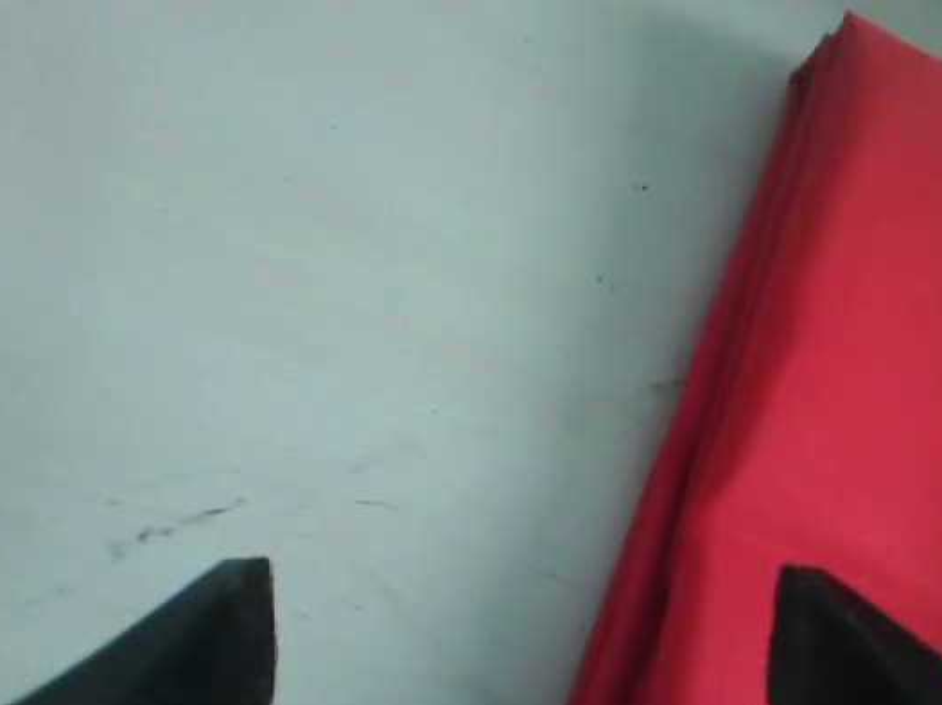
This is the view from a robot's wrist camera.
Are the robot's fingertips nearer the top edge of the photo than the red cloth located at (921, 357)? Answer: No.
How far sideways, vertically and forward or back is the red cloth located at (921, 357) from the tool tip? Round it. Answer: 4 inches right, 0 inches up and 4 inches forward from the fingertips.
